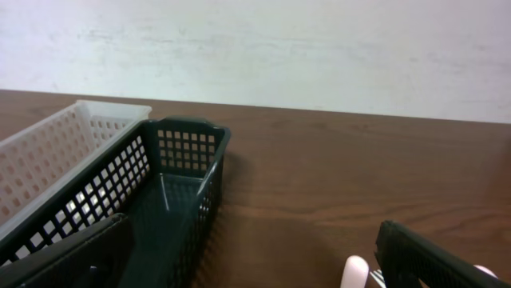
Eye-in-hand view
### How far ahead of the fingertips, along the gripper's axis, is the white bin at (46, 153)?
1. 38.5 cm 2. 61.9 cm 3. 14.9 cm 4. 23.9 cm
4

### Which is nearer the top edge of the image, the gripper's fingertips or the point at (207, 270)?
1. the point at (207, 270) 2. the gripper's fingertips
2

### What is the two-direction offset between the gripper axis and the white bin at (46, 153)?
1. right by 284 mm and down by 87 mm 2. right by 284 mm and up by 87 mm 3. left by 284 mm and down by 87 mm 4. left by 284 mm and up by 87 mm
3

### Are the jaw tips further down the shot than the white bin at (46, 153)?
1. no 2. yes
2

